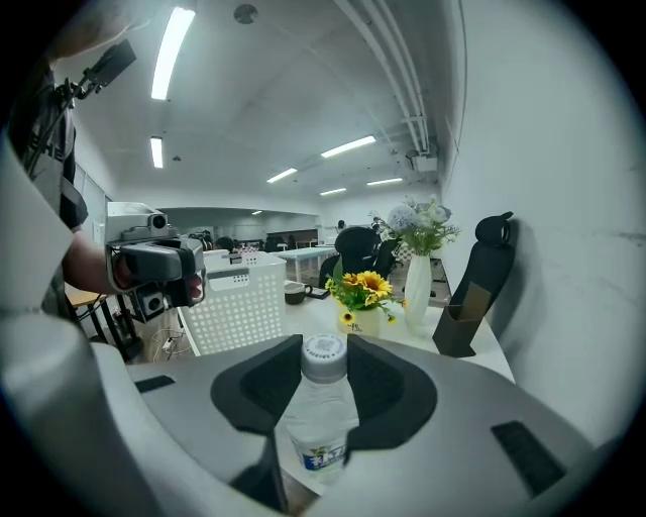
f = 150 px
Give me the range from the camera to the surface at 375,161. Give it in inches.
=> 173.6 inches
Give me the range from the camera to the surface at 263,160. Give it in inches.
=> 167.4 inches
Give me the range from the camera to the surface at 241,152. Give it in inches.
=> 142.7 inches
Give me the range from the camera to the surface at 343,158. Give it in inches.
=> 170.9 inches
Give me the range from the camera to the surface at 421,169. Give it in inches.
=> 136.5 inches
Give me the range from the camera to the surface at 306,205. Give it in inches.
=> 256.2 inches
